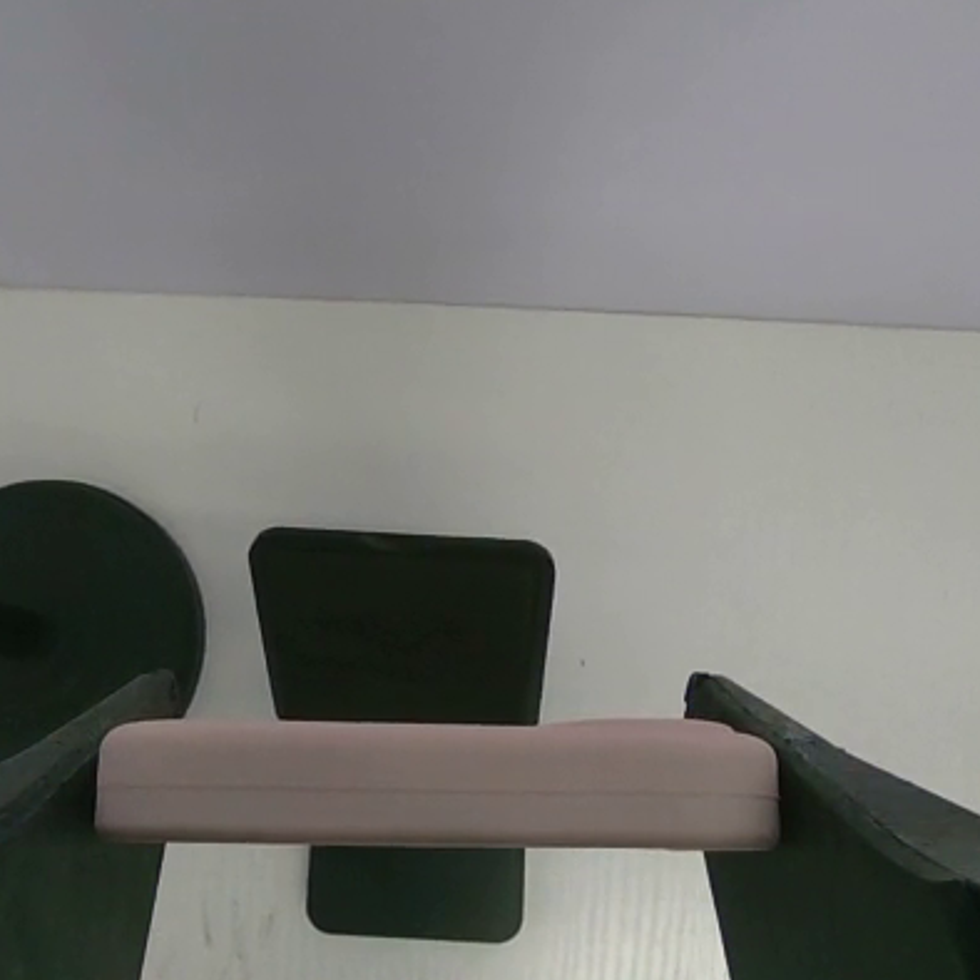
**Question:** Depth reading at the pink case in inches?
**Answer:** about 4.1 in

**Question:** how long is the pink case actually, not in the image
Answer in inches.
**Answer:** about 2.9 in

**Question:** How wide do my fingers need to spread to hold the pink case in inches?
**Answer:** about 0.5 in

